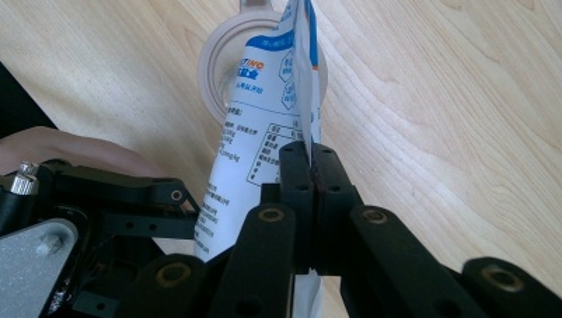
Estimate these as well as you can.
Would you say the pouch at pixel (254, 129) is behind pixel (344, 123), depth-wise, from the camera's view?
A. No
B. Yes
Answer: A. No
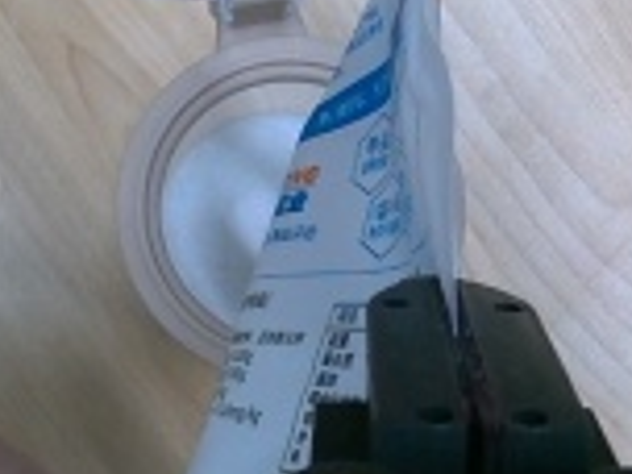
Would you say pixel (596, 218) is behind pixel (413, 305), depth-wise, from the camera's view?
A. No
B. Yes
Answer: B. Yes
